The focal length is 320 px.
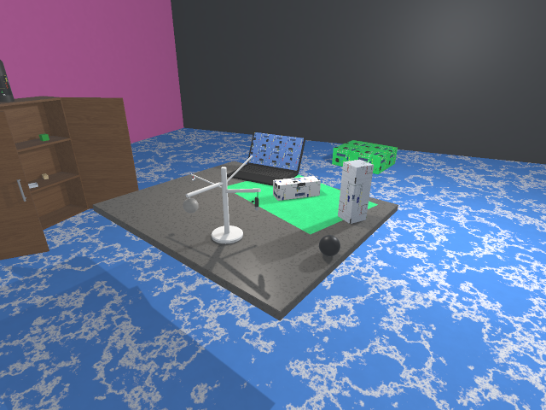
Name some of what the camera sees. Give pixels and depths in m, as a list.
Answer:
- box [296, 188]: 1.358 m
- laptop [272, 158]: 1.712 m
- ball [329, 245]: 0.942 m

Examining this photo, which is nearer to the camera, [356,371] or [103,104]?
[356,371]

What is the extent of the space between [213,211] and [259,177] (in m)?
0.399

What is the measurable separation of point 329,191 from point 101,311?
1267 mm

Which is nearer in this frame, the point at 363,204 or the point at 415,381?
the point at 363,204

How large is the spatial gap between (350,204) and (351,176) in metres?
0.102

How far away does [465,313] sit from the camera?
5.323 feet

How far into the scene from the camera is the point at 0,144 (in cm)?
177.9

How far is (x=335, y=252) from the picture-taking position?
0.950m

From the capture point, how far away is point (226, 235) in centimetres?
106.1

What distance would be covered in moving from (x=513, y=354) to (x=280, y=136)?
4.762 ft

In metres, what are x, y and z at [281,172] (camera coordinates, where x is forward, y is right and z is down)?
(1.656, 0.046, -0.168)

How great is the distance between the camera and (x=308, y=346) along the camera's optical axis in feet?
4.691

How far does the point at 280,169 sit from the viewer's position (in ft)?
5.548

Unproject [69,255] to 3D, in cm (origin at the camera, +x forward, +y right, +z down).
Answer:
(205.4, -129.1, 32.2)

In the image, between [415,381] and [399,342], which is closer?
[415,381]

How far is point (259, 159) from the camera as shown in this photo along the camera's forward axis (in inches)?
68.61

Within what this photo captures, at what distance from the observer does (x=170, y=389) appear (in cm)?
123.6
